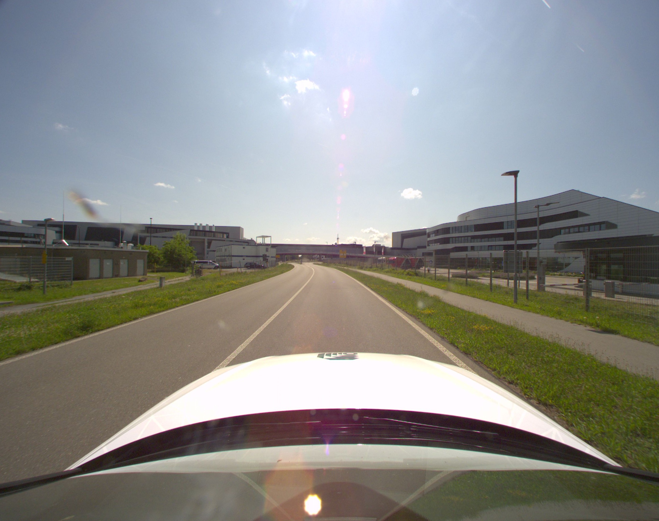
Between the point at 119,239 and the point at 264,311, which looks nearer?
the point at 264,311

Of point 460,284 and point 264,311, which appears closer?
point 264,311

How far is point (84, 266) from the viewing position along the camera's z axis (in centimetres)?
2522

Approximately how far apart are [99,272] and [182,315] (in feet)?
93.0

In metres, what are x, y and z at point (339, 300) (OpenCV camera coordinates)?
(0.20, 1.56, 9.47)

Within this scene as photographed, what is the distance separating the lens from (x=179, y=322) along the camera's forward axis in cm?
632

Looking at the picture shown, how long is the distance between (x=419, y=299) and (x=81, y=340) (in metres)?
9.35

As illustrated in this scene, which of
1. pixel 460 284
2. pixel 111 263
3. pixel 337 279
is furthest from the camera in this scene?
pixel 111 263

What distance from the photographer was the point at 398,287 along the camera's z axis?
545 inches

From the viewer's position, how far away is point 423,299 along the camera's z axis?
31.7ft

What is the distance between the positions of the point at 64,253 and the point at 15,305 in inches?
637

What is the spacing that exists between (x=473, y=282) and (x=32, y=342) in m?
18.3

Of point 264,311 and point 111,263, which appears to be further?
point 111,263

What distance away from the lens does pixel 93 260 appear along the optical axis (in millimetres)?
25907

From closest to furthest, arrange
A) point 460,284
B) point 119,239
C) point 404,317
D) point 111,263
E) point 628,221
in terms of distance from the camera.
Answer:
1. point 404,317
2. point 460,284
3. point 111,263
4. point 119,239
5. point 628,221

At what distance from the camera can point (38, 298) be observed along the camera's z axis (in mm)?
14716

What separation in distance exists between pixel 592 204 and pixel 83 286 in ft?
322

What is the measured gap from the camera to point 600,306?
8547 millimetres

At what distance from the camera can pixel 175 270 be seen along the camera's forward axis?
44476 mm

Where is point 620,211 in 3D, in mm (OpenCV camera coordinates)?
(65862, -10765, 56655)

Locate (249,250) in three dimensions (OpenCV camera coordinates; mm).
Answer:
(-21127, -1992, 61737)

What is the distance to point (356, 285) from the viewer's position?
573 inches

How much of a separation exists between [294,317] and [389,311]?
2.79 m
